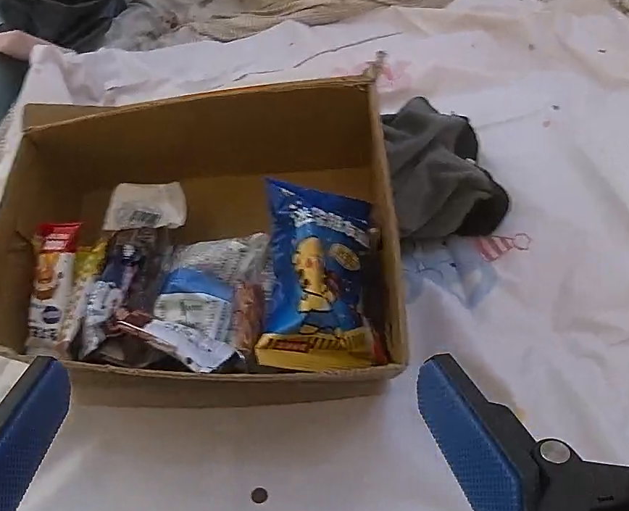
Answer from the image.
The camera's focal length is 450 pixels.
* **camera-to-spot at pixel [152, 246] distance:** 309 mm
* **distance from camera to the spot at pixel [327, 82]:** 279 mm
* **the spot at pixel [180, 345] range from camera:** 247 mm
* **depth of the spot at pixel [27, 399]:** 80 mm
